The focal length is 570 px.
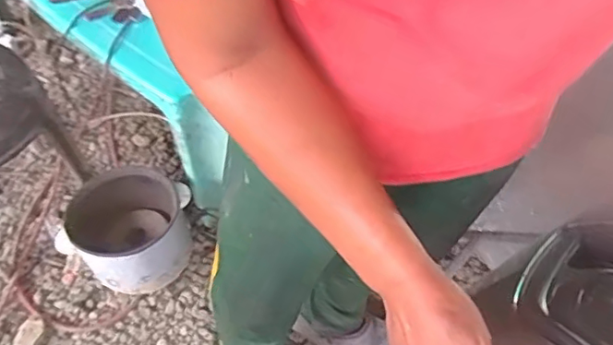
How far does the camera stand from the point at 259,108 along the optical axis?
0.411 m

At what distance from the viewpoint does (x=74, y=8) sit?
1.262 meters

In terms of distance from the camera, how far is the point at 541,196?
136.6 centimetres

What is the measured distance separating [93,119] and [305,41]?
1309 millimetres

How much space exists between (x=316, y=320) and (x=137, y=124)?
0.763m

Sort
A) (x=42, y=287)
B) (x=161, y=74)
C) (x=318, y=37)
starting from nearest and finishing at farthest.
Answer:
(x=318, y=37) < (x=161, y=74) < (x=42, y=287)

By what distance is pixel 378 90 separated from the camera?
44.6 cm

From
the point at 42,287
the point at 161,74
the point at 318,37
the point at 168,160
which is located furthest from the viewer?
the point at 168,160

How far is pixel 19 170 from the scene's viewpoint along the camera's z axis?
4.806 ft

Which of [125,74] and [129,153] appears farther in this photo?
[129,153]

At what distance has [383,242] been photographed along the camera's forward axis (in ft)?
1.541

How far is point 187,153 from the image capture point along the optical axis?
1231 millimetres

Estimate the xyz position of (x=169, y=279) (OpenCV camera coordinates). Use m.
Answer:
(-0.303, 0.236, 1.266)

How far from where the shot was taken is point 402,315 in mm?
486

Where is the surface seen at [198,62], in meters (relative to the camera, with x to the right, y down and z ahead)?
(-0.076, -0.078, 0.404)

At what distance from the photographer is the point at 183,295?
4.269 feet

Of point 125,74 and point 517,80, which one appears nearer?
point 517,80

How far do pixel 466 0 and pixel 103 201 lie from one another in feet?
3.517

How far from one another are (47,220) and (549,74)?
1.283m

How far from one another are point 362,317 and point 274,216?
597 millimetres

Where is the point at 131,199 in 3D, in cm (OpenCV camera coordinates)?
(-39.9, 6.2, 130.8)

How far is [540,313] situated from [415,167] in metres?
0.192

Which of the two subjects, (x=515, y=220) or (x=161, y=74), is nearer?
(x=161, y=74)
